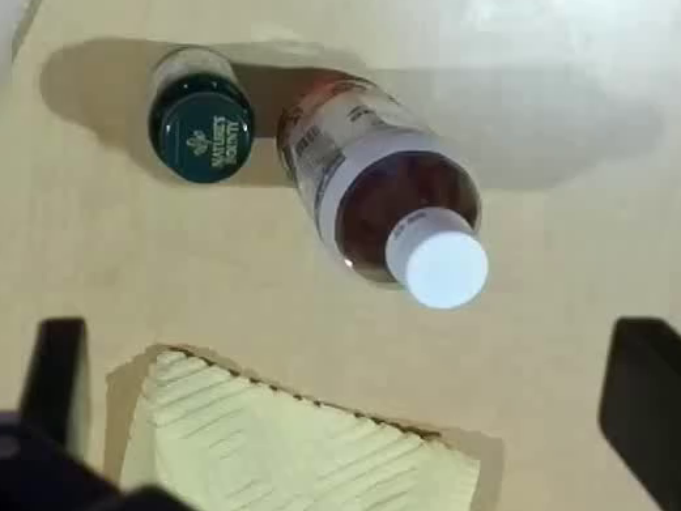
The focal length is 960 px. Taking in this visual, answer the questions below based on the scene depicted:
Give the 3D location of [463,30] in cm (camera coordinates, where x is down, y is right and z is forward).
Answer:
(-11.9, 6.3, 52.9)

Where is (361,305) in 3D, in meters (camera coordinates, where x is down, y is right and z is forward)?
(0.029, 0.011, 0.577)

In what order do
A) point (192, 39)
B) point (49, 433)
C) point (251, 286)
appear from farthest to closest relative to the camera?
point (251, 286), point (192, 39), point (49, 433)

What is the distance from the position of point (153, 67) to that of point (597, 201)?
0.26 m

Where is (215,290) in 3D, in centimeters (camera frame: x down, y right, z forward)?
(2.1, -7.4, 55.6)

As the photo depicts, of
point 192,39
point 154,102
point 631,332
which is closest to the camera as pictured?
point 631,332

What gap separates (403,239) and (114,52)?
0.737 ft

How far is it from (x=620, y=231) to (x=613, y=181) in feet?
0.10

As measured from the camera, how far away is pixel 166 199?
53.1cm

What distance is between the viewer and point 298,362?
0.58 meters

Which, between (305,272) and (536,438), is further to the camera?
(536,438)

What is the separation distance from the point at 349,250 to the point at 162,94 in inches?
4.49

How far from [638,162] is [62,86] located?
32.4 centimetres

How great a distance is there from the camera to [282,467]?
0.59 m

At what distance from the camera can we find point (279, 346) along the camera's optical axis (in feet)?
1.89

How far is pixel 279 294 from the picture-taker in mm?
565

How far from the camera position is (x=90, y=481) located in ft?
0.34

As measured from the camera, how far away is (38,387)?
0.13 m

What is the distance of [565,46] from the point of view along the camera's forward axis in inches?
21.40

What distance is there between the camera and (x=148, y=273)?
0.55 m

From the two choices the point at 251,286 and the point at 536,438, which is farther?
the point at 536,438

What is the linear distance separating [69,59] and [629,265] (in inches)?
13.52

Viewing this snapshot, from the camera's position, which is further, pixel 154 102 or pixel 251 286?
pixel 251 286
